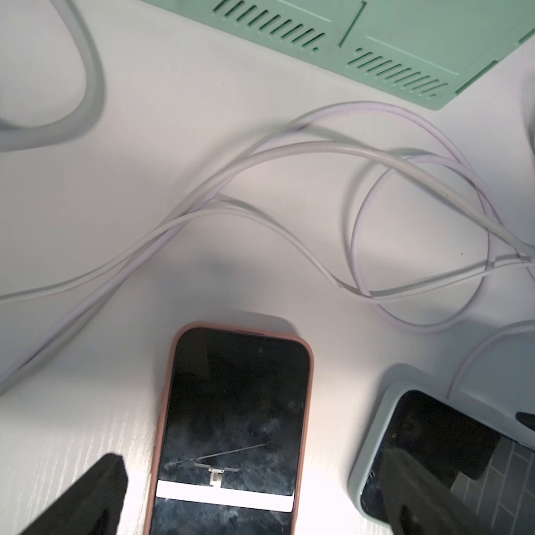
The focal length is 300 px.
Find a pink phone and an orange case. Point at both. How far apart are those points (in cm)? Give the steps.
Pink phone: at (226, 471), depth ≈ 14.2 cm
Orange case: at (199, 324), depth ≈ 14.8 cm
Difference across the image ≈ 6.5 cm
Depth difference = 14.8 - 14.2 = 0.6 cm
Straight-line distance = √(difference across the image² + depth difference²) = √(6.5² + 0.6²) = 6.5 cm
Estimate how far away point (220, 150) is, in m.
0.16
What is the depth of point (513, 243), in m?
0.20
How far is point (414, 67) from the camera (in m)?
0.17
